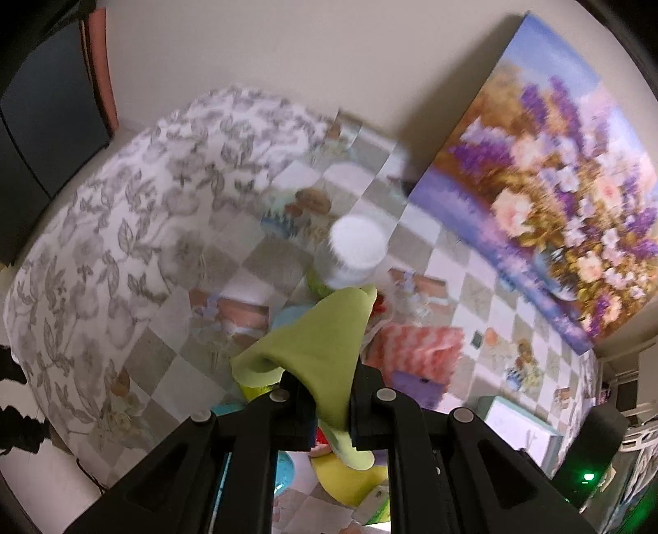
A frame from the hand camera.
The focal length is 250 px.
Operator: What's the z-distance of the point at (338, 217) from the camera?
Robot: 32.8 cm
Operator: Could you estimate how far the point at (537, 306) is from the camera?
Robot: 36.1 cm
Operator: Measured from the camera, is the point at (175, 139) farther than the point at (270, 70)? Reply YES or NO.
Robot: NO
